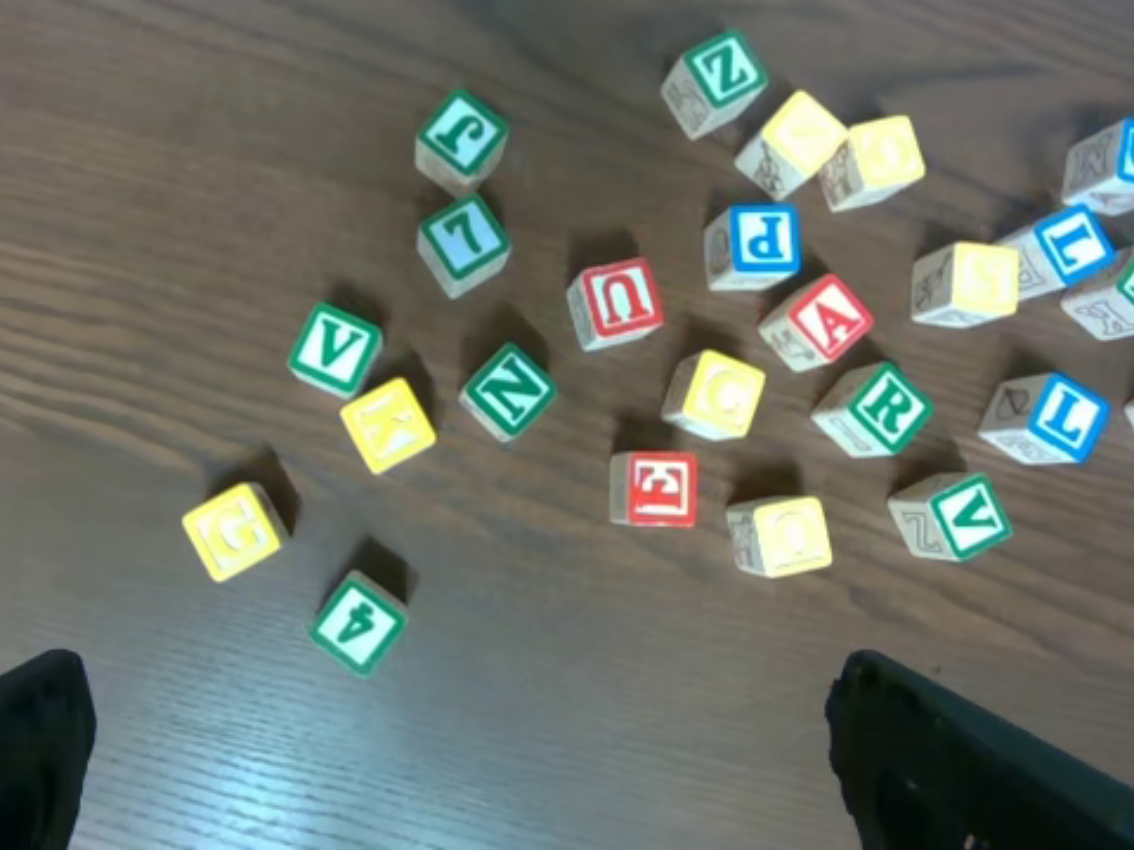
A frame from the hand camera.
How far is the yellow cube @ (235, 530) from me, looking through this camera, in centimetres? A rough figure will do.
31 cm

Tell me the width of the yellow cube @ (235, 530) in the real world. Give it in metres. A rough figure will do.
0.03 m

